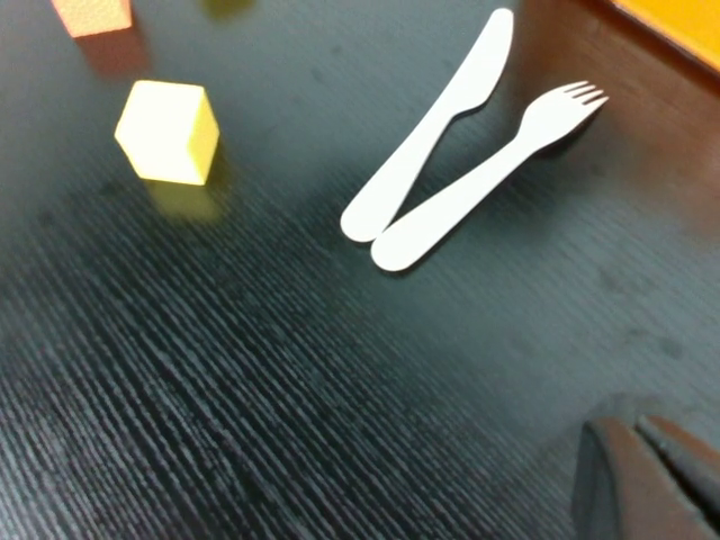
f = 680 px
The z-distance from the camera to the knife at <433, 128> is 37 centimetres.
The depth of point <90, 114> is 38 centimetres.
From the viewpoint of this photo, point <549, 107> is 37 centimetres away.
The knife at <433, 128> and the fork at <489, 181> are 4 centimetres apart.
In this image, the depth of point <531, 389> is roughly 31 centimetres.
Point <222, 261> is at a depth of 34 centimetres.
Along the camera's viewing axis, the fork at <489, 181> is 35 centimetres out.
